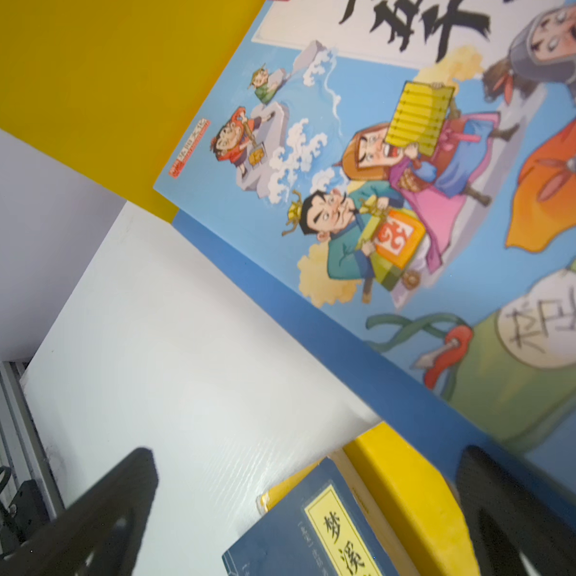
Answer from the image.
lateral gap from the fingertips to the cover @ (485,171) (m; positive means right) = 0.054
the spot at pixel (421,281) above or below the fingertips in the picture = above
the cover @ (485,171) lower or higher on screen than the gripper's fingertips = higher
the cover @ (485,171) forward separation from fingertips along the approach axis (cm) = 3.8
